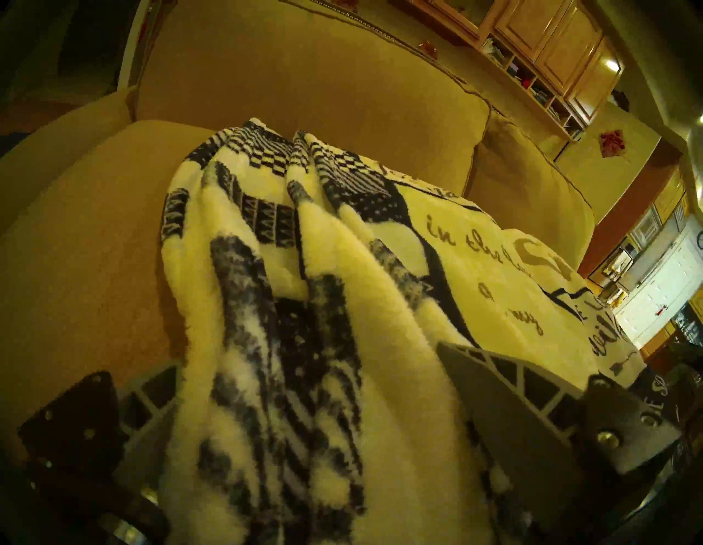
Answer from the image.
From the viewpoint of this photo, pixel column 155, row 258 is 13.8 cm away.
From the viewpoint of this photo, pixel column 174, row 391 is 7.2 cm away.
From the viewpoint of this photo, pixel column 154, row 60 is 32.0 cm away.
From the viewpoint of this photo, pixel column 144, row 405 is 5.9 cm away.
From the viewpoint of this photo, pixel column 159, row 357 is 10.2 cm away.
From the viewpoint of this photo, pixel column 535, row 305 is 25.6 cm away.
